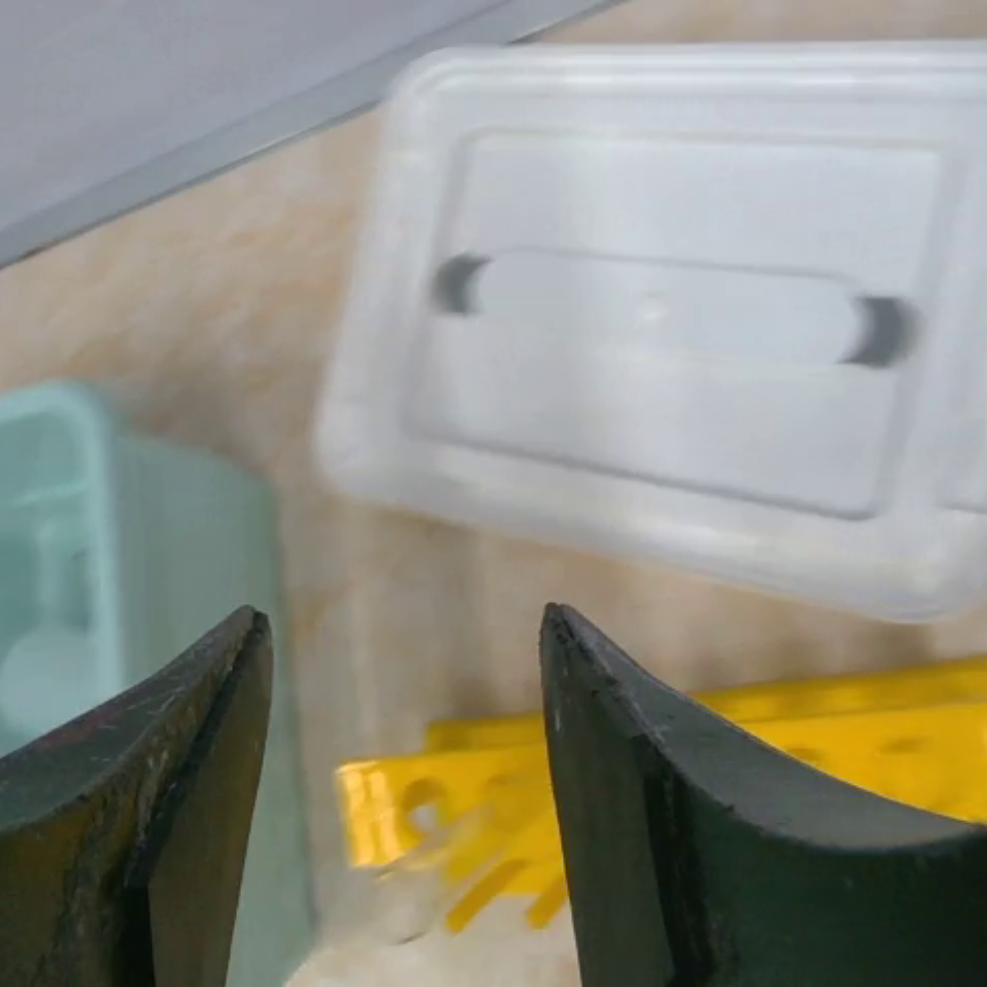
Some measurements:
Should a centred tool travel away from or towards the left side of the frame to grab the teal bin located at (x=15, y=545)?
towards
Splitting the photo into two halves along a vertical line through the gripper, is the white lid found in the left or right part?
right
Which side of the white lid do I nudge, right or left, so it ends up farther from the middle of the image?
left
